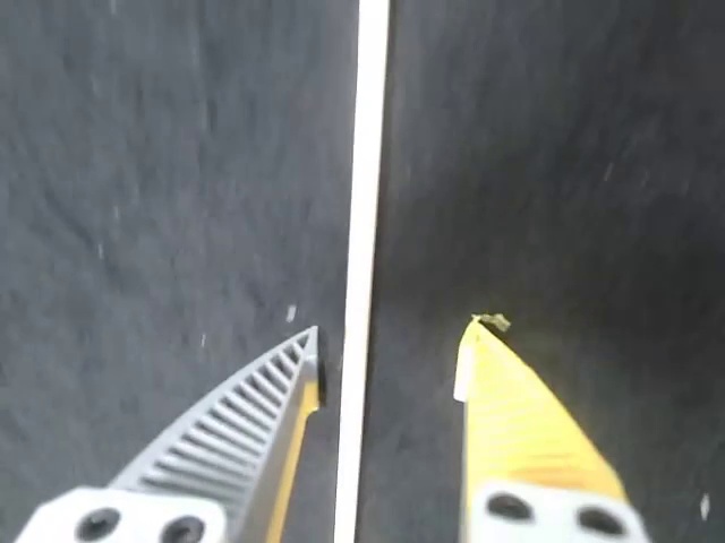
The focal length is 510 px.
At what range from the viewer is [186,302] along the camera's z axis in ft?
0.451

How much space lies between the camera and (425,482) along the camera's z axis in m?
0.146

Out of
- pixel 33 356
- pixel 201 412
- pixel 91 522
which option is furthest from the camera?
pixel 33 356

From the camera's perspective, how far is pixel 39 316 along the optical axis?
5.70 inches

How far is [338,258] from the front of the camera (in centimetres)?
12.8

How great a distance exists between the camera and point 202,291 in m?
0.136

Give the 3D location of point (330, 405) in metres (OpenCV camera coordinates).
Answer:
(-0.006, 0.039, 0.142)

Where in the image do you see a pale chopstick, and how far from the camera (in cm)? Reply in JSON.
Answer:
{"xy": [365, 171], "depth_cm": 12.0}

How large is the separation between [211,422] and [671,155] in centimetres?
10.9

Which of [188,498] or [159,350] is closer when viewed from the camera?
[188,498]

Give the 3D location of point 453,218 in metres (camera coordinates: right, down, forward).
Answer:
(0.024, -0.011, 0.121)

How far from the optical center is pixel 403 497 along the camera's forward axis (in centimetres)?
14.8

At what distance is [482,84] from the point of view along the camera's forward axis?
0.111 meters

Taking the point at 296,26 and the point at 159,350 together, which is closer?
the point at 296,26

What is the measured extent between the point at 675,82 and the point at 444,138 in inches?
1.89

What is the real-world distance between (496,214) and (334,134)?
4.2cm

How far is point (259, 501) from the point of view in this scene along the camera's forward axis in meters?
0.082

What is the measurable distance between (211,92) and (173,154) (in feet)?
0.058
